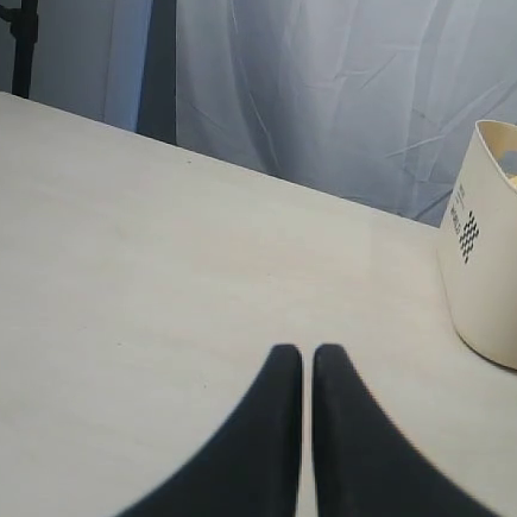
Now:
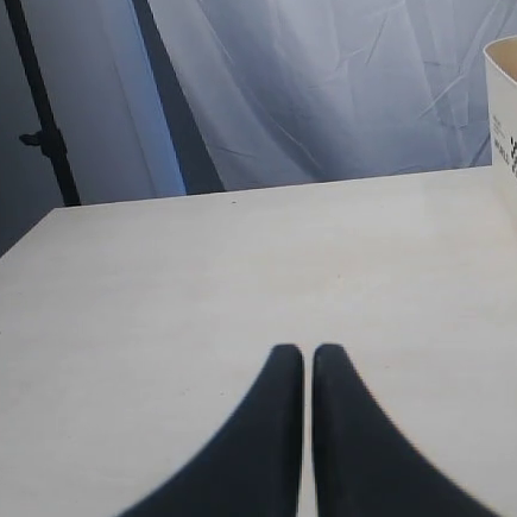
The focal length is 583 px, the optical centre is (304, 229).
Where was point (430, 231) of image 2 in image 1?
[365, 265]
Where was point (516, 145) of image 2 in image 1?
[473, 220]
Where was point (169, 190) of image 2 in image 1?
[118, 120]
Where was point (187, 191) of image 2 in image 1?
[137, 129]
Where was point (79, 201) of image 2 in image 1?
[27, 94]
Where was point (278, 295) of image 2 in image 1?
[205, 270]
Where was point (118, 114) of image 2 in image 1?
[98, 26]
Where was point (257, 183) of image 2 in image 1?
[210, 152]
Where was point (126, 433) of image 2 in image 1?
[6, 349]
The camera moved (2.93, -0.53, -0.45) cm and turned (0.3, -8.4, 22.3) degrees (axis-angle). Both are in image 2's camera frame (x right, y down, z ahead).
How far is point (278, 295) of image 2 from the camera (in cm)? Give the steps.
In image 1: (205, 270)
Lens distortion: small
Without the rotation = (205, 270) rotated by (-0.3, 8.4, -22.3) degrees = (312, 290)
Shift in x = 312 - 278 = 34 px
Pixels from centre = 312 - 304 = 8 px
Depth = (focal length × move right - pixels from centre × move ahead) / shift = (583 × 2.93 - 8 × (-0.45)) / 34 = (1708.19 - (-3.6)) / 34 = 1711.79 / 34 = 50.3 cm
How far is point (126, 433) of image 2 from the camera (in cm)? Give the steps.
In image 1: (6, 349)
Lens distortion: small
Without the rotation = (6, 349) rotated by (-0.3, 8.4, -22.3) degrees = (168, 428)
Shift in x = 168 - 126 = 42 px
Pixels from centre = 168 - 304 = -136 px
Depth = (focal length × move right - pixels from centre × move ahead) / shift = (583 × 2.93 - (-136) × (-0.45)) / 42 = (1708.19 - 61.2) / 42 = 1646.99 / 42 = 39.2 cm
